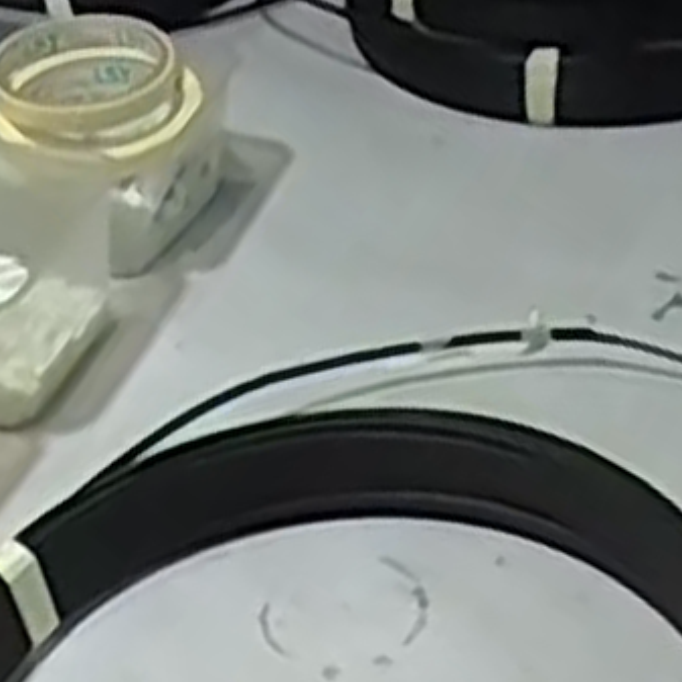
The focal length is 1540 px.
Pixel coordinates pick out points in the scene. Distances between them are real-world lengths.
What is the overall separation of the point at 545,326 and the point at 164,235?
196 millimetres

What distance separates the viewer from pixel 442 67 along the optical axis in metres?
0.818

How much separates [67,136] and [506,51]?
0.747ft

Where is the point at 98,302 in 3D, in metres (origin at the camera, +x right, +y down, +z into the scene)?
(-0.108, -0.017, 0.690)

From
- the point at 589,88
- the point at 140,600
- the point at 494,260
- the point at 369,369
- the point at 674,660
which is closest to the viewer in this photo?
the point at 674,660

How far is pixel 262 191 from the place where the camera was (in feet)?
2.545

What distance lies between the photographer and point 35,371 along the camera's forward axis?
64.2cm

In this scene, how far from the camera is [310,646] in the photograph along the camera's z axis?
532mm

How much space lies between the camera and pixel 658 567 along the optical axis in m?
0.518

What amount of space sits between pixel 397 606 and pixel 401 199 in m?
0.255

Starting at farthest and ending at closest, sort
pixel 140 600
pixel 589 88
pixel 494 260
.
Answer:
pixel 589 88
pixel 494 260
pixel 140 600

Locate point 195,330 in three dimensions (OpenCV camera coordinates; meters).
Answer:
(-0.065, -0.004, 0.686)

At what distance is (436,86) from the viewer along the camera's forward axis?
2.725 ft

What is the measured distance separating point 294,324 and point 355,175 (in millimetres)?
105

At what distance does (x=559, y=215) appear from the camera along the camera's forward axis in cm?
70.0

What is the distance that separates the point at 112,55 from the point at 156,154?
6.3 cm

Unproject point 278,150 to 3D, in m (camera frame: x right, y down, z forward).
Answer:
(-0.033, -0.099, 0.806)

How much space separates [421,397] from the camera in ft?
2.057

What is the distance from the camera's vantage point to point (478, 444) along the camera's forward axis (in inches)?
21.59

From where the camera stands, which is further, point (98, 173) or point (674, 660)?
point (98, 173)

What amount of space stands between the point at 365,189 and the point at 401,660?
29.6 cm

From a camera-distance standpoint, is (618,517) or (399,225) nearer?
(618,517)

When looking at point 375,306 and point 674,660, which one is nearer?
point 674,660
